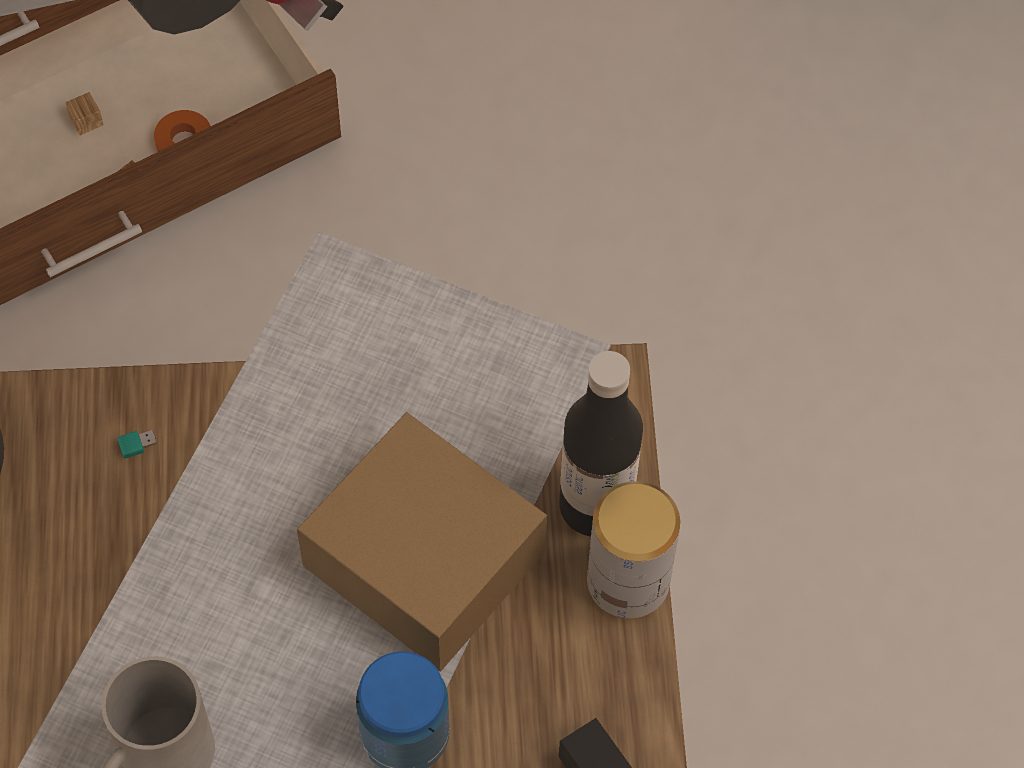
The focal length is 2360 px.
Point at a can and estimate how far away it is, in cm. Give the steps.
Pixel: (632, 549)
Edge pixels: (590, 545), (674, 554)
Size in pixels = √((674 − 590)² + (554 − 545)²) = 84 px
True size ≈ 6.4 cm
Depth = focal length × true size / size in pixels = 2360 × 6.4 / 84 = 179.8 cm
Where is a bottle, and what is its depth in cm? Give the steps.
Pixel: (599, 441)
Edge pixels: (563, 440), (640, 446)
Size in pixels = √((640 − 563)² + (446 − 440)²) = 77 px
True size ≈ 5.8 cm
Depth = focal length × true size / size in pixels = 2360 × 5.8 / 77 = 177.8 cm
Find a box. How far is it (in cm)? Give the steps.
Pixel: (423, 540)
Edge pixels: (344, 478), (502, 600)
Size in pixels = √((502 − 344)² + (600 − 478)²) = 200 px
True size ≈ 15.6 cm
Depth = focal length × true size / size in pixels = 2360 × 15.6 / 200 = 184.1 cm
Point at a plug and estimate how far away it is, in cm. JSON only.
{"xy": [136, 443], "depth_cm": 192.7}
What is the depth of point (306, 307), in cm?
199.8
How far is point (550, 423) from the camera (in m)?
1.949
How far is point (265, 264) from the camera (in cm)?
286.5
